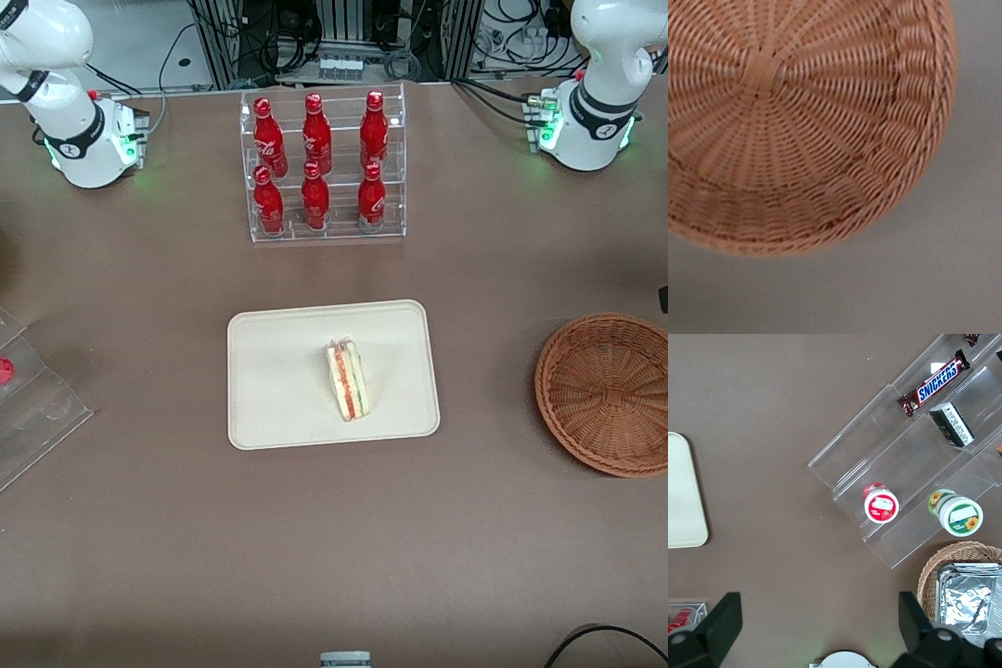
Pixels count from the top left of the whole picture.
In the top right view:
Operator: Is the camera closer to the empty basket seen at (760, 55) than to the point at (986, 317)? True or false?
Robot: true
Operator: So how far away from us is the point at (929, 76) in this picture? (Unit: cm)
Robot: I'd say 43.1 cm.
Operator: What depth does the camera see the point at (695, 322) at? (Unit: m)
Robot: Roughly 0.548 m.
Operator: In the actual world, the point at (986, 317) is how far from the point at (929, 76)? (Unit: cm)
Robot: 26.7 cm
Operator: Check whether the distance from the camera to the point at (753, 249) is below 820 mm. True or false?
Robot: true
